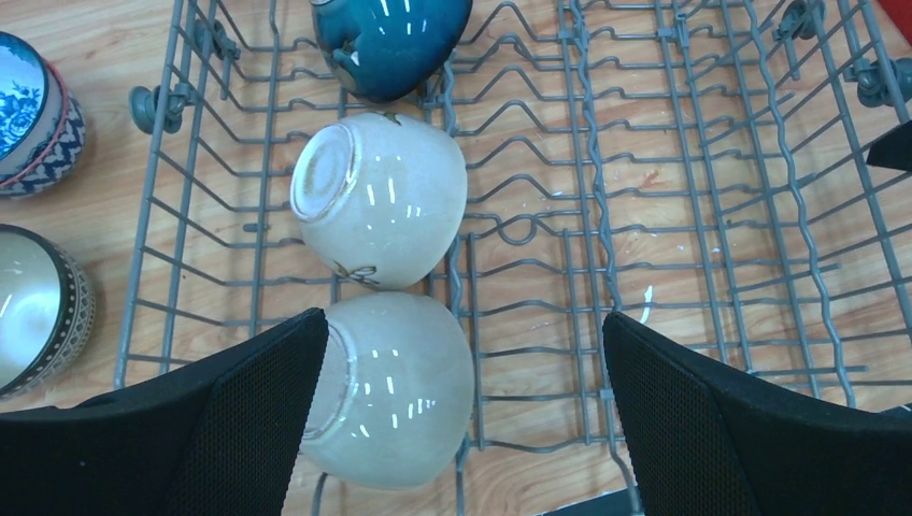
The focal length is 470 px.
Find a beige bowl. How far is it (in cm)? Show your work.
Position in the image: (378, 180)
Edge pixels: (295, 166), (458, 227)
Size in the image = √((458 − 295)² + (227 − 166)²) = 174 px
True size ≈ 9.6 cm
Depth = focal length × true size / size in the image = 470 × 9.6 / 174 = 25.9 cm
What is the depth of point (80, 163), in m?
0.364
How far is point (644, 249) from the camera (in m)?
0.346
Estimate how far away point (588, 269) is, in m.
0.341
